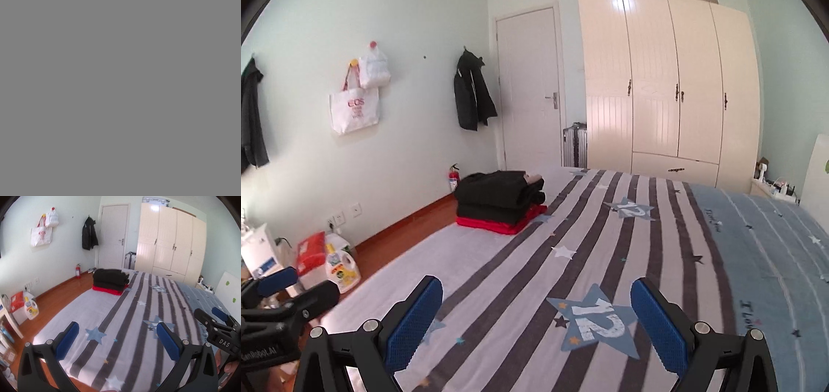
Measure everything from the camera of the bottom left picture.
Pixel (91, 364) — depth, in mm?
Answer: 275
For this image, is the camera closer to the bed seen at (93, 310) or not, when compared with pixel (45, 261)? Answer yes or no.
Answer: yes
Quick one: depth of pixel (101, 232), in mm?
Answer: 2277
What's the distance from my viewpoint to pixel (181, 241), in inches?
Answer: 52.8
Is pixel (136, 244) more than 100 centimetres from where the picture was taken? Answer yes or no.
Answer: yes
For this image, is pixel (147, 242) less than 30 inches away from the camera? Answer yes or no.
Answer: no
